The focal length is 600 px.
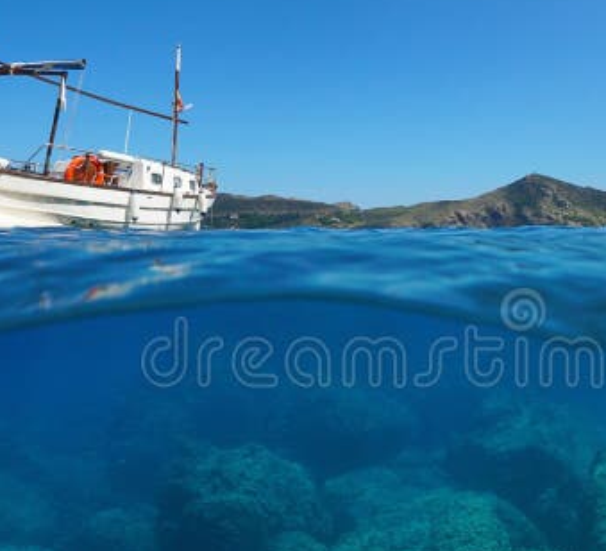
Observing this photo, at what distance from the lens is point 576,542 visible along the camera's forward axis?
9009 millimetres

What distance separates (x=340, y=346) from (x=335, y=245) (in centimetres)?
1093

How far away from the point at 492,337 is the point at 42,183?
48.3 ft

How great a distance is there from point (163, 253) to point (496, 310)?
682 centimetres

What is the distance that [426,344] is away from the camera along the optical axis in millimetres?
18872

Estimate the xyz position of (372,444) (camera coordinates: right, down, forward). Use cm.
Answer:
(211, 495, 1692)

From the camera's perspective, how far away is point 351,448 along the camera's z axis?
55.3ft

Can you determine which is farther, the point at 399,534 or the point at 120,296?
the point at 120,296

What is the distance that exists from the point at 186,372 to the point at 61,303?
619 inches

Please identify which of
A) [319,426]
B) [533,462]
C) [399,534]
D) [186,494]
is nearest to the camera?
[399,534]

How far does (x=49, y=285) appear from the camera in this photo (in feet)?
41.3

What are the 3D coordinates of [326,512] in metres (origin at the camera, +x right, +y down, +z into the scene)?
(0.52, 4.62, 11.33)

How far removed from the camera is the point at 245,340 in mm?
22626

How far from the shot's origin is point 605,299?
9.90 m

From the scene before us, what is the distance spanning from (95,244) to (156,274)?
7.13ft

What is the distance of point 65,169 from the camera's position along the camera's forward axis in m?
25.7

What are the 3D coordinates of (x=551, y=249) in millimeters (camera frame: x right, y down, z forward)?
(5077, -488, 11606)

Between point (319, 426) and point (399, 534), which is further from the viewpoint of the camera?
point (319, 426)

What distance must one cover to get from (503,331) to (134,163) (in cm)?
1797

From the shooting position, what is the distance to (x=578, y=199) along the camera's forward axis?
25882mm

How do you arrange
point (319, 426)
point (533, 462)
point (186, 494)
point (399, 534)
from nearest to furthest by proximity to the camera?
point (399, 534), point (186, 494), point (533, 462), point (319, 426)

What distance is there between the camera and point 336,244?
12939 millimetres
